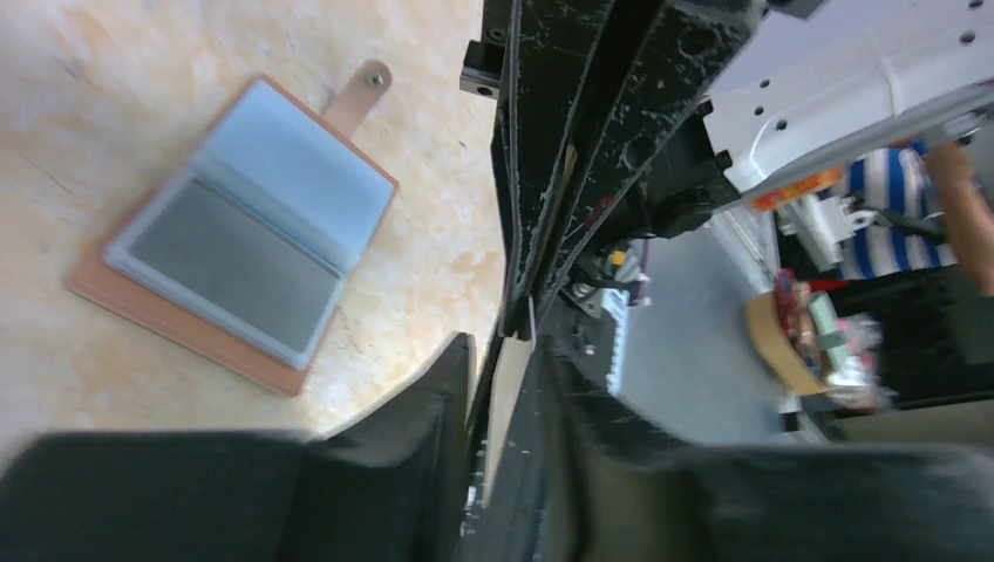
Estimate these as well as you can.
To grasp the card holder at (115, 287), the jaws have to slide left.
